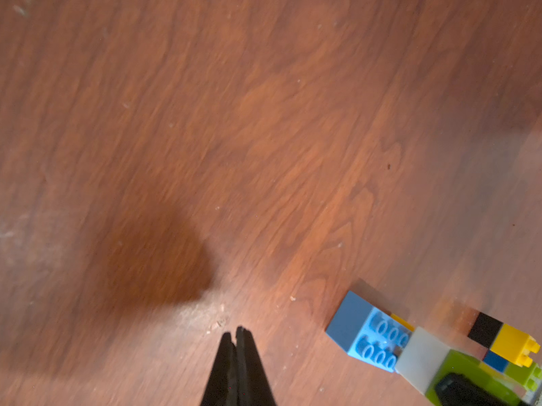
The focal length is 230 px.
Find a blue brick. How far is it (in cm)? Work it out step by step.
Position in the image: (363, 330)
Endpoints: (354, 357), (382, 311)
Apparent size = √((382 − 354)² + (357 − 311)²) = 54 px
True size ≈ 3.1 cm
Depth = focal length × true size / apparent size = 230 × 3.1 / 54 = 13.2 cm
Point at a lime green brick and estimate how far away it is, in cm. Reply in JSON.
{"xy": [458, 362], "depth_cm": 13.2}
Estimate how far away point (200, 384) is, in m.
0.116
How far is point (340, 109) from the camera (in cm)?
11.4
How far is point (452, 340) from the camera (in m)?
0.244
